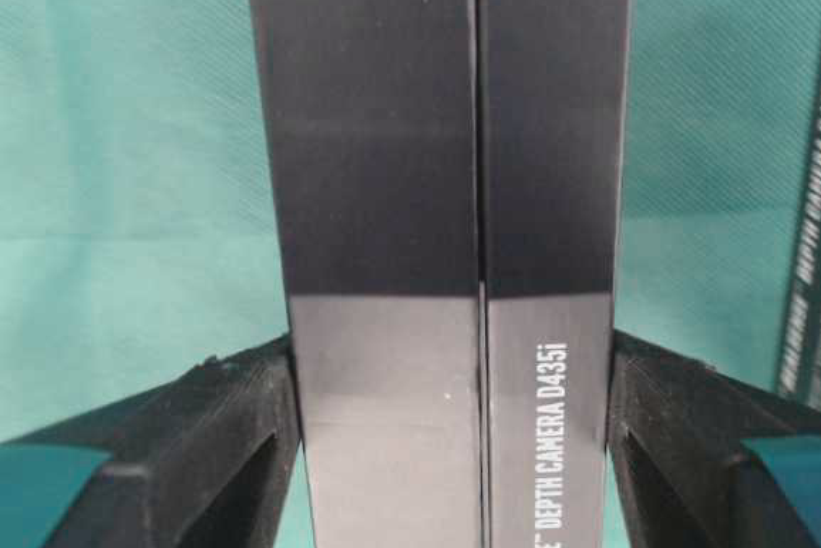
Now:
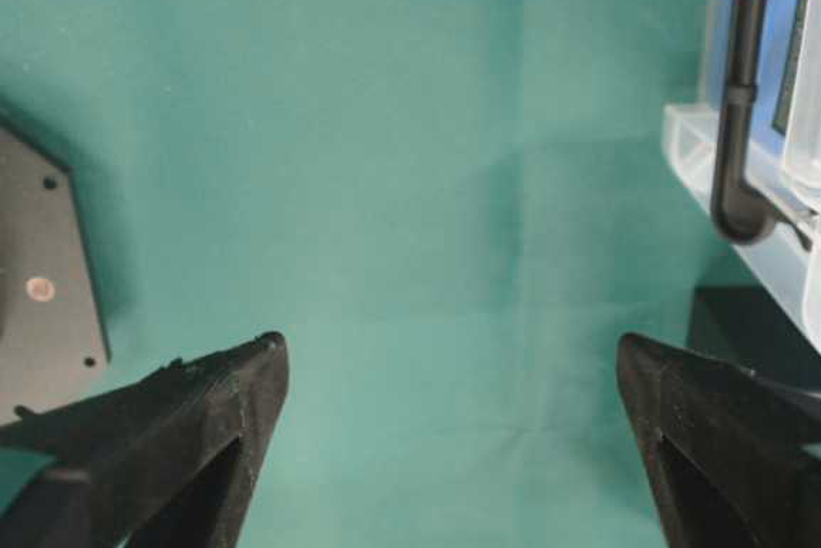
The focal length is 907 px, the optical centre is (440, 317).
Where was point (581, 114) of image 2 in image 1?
out of view
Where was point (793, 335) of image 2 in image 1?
out of view
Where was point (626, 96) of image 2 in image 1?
out of view
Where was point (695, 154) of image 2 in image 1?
out of view
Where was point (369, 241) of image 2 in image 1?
out of view
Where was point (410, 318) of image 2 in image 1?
out of view
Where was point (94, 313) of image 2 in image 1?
out of view
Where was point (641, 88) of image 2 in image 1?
out of view
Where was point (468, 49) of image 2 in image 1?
out of view
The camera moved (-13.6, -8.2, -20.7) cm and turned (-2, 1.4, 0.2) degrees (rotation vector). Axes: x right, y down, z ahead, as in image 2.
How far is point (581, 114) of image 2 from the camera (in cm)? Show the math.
Same point in image 1: out of view, so can't triangulate
Depth ≈ 36.5 cm
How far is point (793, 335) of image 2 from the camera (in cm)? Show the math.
Same point in image 1: out of view, so can't triangulate
Depth ≈ 37.1 cm
